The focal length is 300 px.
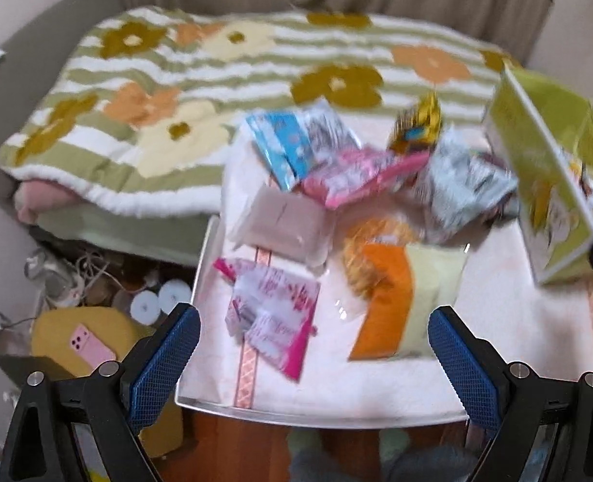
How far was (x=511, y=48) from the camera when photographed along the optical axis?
971mm

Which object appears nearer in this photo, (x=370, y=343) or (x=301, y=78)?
(x=370, y=343)

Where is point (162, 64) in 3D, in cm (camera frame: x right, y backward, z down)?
(-48.8, -84.2, -61.7)

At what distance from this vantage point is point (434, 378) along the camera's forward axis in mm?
248

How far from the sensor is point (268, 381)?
0.259 metres

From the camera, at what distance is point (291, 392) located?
254 mm

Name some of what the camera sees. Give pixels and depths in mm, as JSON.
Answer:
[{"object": "pale pink cloth", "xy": [364, 389], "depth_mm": 251}, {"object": "pink printed packet", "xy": [274, 317], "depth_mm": 249}, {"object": "blue packet", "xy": [281, 142], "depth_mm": 342}, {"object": "white pouch", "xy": [281, 221], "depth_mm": 303}, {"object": "lime green box", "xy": [552, 157], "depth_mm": 233}, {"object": "green striped flowered blanket", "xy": [219, 75], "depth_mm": 805}]

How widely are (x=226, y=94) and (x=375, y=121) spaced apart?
0.510 m

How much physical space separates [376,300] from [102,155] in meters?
0.681

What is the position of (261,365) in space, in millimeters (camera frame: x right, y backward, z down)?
(-35, -266, 119)

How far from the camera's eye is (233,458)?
78.7 centimetres

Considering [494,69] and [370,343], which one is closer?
[370,343]

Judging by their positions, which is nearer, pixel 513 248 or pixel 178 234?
pixel 513 248

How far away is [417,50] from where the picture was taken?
0.860 m

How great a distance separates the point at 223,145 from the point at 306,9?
1019mm

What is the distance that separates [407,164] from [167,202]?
0.467 meters

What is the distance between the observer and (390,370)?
257mm

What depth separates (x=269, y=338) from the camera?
0.242 m
